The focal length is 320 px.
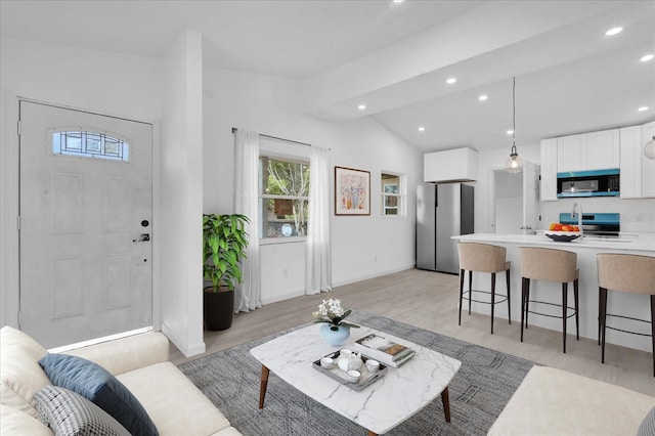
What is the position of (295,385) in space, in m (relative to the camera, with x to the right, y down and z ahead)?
(-0.16, 0.84, 1.58)

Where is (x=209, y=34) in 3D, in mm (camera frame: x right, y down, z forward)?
(-1115, -1733, 2990)

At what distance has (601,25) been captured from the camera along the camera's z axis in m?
2.42

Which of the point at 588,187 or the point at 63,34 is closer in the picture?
the point at 63,34

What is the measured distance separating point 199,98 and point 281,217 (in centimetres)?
209

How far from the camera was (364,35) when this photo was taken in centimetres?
323

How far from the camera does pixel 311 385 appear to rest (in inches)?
61.9

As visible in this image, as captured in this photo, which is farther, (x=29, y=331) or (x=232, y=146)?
(x=232, y=146)

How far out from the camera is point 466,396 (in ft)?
7.07

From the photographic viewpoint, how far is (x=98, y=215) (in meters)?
2.98

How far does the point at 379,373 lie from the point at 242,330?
6.96 ft

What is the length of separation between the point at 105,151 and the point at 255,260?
6.44ft

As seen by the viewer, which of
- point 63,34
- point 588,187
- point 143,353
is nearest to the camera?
point 143,353

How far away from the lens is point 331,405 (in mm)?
1414

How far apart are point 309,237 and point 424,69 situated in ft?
8.81

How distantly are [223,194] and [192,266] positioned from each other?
130cm

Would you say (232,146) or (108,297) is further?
(232,146)

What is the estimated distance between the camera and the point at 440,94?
3.75 meters

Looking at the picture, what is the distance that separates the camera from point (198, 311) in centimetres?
288

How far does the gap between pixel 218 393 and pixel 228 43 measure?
3175 millimetres

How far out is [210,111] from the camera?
12.3 ft

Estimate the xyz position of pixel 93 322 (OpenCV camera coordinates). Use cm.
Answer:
(-220, 99, 298)

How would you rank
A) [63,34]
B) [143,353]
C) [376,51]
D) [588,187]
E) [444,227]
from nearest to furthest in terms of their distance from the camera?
[143,353] → [63,34] → [376,51] → [588,187] → [444,227]
